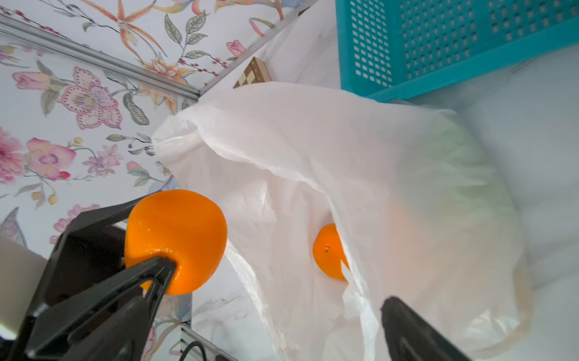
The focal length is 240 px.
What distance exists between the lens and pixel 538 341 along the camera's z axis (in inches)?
10.41

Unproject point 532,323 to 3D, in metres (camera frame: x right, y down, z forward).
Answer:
(0.231, 0.129, 0.265)

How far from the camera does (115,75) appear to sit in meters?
0.671

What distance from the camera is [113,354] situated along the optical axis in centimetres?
7.0

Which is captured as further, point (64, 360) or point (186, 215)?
point (186, 215)

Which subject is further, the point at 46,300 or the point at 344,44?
the point at 344,44

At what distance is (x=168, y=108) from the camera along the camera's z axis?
2.588 feet

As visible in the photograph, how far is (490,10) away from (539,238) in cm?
24.3

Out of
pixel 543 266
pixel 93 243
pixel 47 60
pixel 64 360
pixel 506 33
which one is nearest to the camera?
pixel 64 360

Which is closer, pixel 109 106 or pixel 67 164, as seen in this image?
pixel 67 164

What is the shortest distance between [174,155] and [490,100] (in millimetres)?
358

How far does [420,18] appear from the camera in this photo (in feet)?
1.165

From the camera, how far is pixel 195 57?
0.687 meters

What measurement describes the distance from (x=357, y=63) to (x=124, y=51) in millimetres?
677

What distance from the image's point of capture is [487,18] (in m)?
0.307

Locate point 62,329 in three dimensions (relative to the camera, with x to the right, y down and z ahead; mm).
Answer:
(-125, 77, 119)

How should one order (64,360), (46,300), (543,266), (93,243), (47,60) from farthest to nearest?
(47,60) > (543,266) > (93,243) > (46,300) > (64,360)

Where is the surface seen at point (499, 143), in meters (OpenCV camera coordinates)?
(0.229, -0.039, 0.294)

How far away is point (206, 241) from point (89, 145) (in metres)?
0.688

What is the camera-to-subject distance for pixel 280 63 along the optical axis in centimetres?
54.6

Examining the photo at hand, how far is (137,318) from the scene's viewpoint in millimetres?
84

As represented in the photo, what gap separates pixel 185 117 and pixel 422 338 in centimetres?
20.5

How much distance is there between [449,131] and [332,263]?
21.3cm
